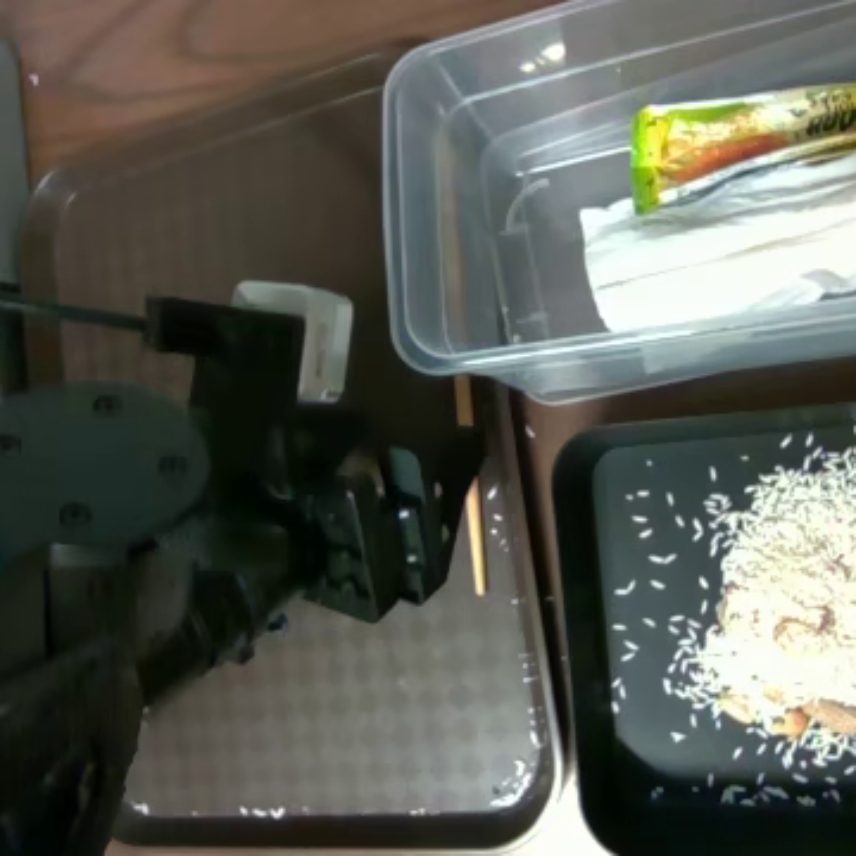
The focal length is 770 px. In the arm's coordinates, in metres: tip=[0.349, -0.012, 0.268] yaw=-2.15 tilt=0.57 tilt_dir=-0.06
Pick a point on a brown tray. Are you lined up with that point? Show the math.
Brown tray: at (369, 740)
Where the gripper would land: (692, 535)
Offset right in the image ~ -0.164 m
Offset up in the image ~ -0.112 m
Image right, in the arm's axes = (cos(yaw), sin(yaw)) = (cos(-2.15), sin(-2.15)) = (-0.547, -0.837)
Image up, in the arm's axes = (-sin(yaw), cos(yaw)) = (0.837, -0.547)
Move = offset right * image right + offset up * image up = -0.164 * (-0.547, -0.837) + (-0.112) * (0.837, -0.547) = (-0.004, 0.199) m
New position = tip + move = (0.349, -0.012) + (-0.004, 0.199) = (0.345, 0.187) m
Distance to move = sqrt((-0.004)**2 + 0.199**2) = 0.199 m
Lined up (within 0.02 m)? 0.199 >= 0.02, so no
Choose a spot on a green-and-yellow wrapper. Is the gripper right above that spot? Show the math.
Green-and-yellow wrapper: at (702, 141)
Where the gripper would land: (692, 535)
Offset right in the image ~ 0.008 m
Offset up in the image ~ 0.171 m
Image right, in the arm's axes = (cos(yaw), sin(yaw)) = (cos(-2.15), sin(-2.15)) = (-0.547, -0.837)
Image up, in the arm's axes = (-sin(yaw), cos(yaw)) = (0.837, -0.547)
Move = offset right * image right + offset up * image up = 0.008 * (-0.547, -0.837) + 0.171 * (0.837, -0.547) = (0.139, -0.100) m
New position = tip + move = (0.349, -0.012) + (0.139, -0.100) = (0.488, -0.112) m
Distance to move = sqrt(0.139**2 + (-0.100)**2) = 0.171 m
Lined up (within 0.02 m)? 0.171 >= 0.02, so no
